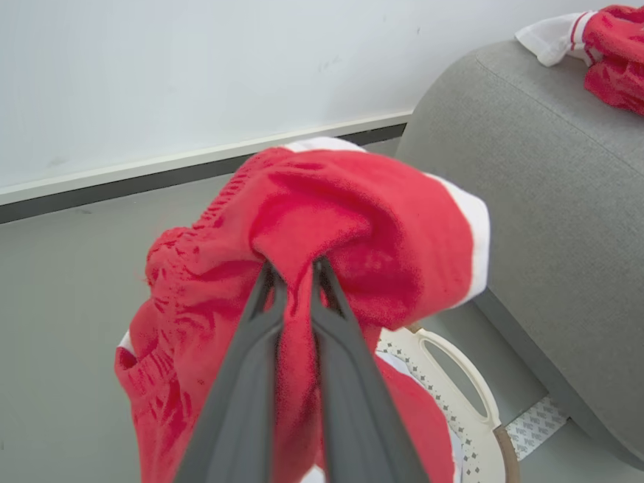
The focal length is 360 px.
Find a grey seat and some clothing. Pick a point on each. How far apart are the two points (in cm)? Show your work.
Grey seat: pixel (620, 301), depth ≈ 35.7 cm
Clothing: pixel (318, 200), depth ≈ 9.8 cm
Offset across the image ≈ 34.4 cm
Depth offset = 35.7 − 9.8 = 25.9 cm
Straight-line distance = √(offset across the image² + depth offset²) = √(34.4² + 25.9²) = 43.1 cm
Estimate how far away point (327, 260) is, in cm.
9.5
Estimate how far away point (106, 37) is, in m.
0.488
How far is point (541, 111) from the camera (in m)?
0.408
